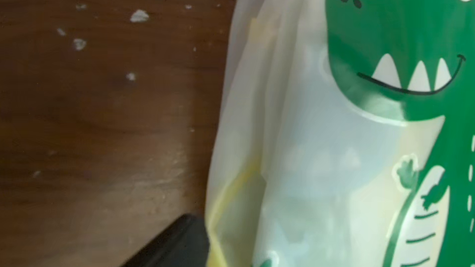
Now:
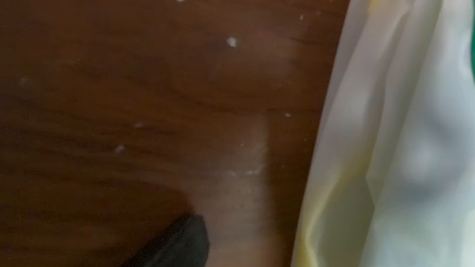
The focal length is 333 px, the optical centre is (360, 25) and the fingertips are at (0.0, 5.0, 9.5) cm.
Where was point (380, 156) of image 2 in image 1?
[266, 154]
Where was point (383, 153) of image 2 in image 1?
[268, 152]
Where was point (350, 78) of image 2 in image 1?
[235, 94]
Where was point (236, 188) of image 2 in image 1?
[149, 196]
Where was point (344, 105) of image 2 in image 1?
[232, 116]
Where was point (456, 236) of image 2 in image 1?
[342, 212]
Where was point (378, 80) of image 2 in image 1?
[258, 92]
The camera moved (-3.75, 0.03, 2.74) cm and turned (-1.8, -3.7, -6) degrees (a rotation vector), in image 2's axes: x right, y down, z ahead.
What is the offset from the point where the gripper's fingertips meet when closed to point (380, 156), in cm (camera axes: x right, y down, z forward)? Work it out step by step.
Match in image 1: (266, 154)
Lens distortion: small
Without the rotation = (266, 154) rotated by (1.8, 3.7, 6) degrees = (278, 131)
Parallax in x = 278 - 380 = -102 px
Pixels from centre = 278 - 360 = -82 px
Depth = (focal length * move right - pixels from centre * move ahead) / parallax = (333 * (-3.75) - (-82) * 2.74) / (-102) = (-1248.75 - (-224.68)) / (-102) = -1024.07 / (-102) = 10.0 cm
Right of the camera: about 0.6 cm
Down from the camera: about 3.6 cm
Offset = (right, down, depth) - fingertips = (0.6, 3.6, 10.0) - (0.0, 5.0, 9.5) = (0.6, -1.4, 0.5) cm
Between the fingers? maybe
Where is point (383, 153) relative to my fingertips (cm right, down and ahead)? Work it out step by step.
Match in image 1: (268, 152)
Lens distortion: small
Without the rotation = (268, 152) rotated by (1.8, 3.7, 6) degrees = (280, 129)
Parallax in x = 280 - 383 = -103 px
Pixels from centre = 280 - 360 = -80 px
Depth = (focal length * move right - pixels from centre * move ahead) / parallax = (333 * (-3.75) - (-80) * 2.74) / (-103) = (-1248.75 - (-219.2)) / (-103) = -1029.55 / (-103) = 10.0 cm
Right of the camera: about 0.7 cm
Down from the camera: about 3.6 cm
Offset = (right, down, depth) - fingertips = (0.7, 3.6, 10.0) - (0.0, 5.0, 9.5) = (0.7, -1.4, 0.5) cm
Between the fingers? maybe
